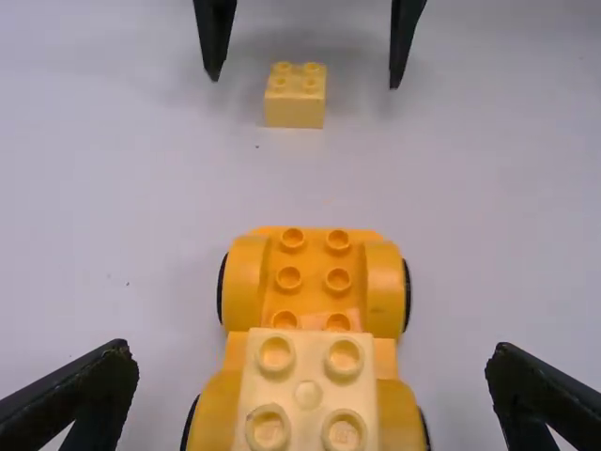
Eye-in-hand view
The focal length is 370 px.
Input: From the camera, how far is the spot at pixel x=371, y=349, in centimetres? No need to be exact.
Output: Around 9 centimetres
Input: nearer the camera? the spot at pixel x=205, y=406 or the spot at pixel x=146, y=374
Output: The spot at pixel x=205, y=406
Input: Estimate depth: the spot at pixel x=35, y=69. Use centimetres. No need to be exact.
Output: Around 25 centimetres
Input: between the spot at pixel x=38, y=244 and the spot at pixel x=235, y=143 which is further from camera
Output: The spot at pixel x=235, y=143
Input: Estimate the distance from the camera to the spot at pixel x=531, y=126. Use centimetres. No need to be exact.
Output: Around 21 centimetres
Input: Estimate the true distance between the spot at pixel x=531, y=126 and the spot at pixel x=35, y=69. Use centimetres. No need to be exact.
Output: Around 32 centimetres
